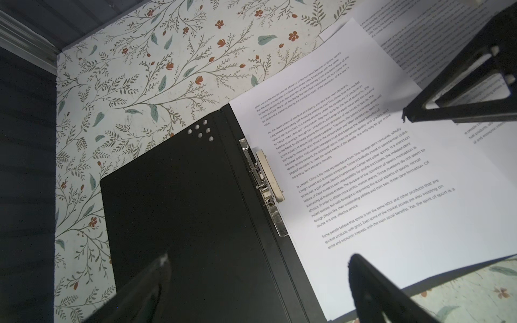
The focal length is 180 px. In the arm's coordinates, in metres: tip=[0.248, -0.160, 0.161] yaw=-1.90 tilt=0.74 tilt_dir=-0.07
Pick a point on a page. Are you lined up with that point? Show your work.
Page: at (394, 193)
Going straight down, the gripper lands at: (283, 233)
Gap right in the image ~ 0.132 m
Gap up in the image ~ 0.043 m
Image right, in the arm's axes = (cos(yaw), sin(yaw)) = (cos(-1.90), sin(-1.90)) = (-0.323, -0.946)
Image up, in the arm's axes = (-sin(yaw), cos(yaw)) = (0.946, -0.323)
Move = gap right * image right + gap up * image up = 0.132 * (-0.323, -0.946) + 0.043 * (0.946, -0.323) = (-0.002, -0.139) m
Goal = tip + move = (0.248, -0.160) + (-0.002, -0.139) = (0.246, -0.299) m
Distance to move = sqrt((-0.002)**2 + (-0.139)**2) = 0.139 m
Lined up (within 0.02 m)? 0.139 >= 0.02, so no
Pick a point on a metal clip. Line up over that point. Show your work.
Metal clip: at (270, 191)
Going straight down, the gripper lands at: (283, 233)
Gap right in the image ~ -0.015 m
Gap up in the image ~ 0.049 m
Image right, in the arm's axes = (cos(yaw), sin(yaw)) = (cos(-1.90), sin(-1.90)) = (-0.323, -0.946)
Image up, in the arm's axes = (-sin(yaw), cos(yaw)) = (0.946, -0.323)
Move = gap right * image right + gap up * image up = -0.015 * (-0.323, -0.946) + 0.049 * (0.946, -0.323) = (0.051, -0.002) m
Goal = tip + move = (0.248, -0.160) + (0.051, -0.002) = (0.299, -0.162) m
Distance to move = sqrt(0.051**2 + (-0.002)**2) = 0.051 m
Lined up already (within 0.02 m)? 0.051 >= 0.02, so no
